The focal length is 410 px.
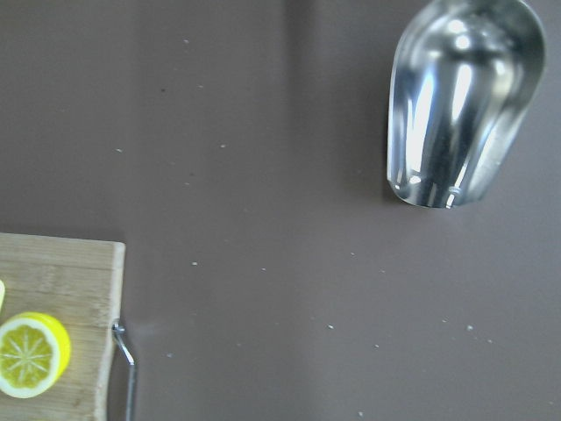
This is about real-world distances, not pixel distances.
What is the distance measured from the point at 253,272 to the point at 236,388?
3.59 inches

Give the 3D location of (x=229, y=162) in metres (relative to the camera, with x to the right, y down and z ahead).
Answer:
(-0.042, -0.037, 0.322)

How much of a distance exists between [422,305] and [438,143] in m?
0.12

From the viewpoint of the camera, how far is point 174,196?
1.065 feet

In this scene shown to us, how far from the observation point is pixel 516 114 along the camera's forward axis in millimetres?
276

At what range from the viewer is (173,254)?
1.061 feet

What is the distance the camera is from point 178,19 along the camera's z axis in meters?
0.33

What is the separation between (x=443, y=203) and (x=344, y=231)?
75mm

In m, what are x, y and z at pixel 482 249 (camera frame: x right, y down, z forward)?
(0.151, 0.030, 0.304)

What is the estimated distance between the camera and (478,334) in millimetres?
302

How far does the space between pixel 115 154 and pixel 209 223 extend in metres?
0.10

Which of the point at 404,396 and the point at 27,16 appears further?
the point at 27,16

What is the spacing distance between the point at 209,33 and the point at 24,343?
0.28 meters

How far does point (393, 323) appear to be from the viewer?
308mm

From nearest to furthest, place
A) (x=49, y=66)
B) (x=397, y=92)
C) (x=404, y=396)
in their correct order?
(x=397, y=92), (x=404, y=396), (x=49, y=66)

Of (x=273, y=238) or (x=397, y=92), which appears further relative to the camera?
(x=273, y=238)

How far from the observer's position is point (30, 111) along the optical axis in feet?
1.10

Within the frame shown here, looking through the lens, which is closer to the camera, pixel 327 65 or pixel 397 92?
pixel 397 92

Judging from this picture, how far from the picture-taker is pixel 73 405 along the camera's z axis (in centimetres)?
30.8

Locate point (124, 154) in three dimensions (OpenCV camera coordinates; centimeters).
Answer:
(-12.8, -4.4, 32.9)

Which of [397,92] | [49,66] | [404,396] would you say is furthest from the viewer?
[49,66]

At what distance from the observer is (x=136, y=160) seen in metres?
0.33

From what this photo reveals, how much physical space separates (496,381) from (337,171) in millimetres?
196
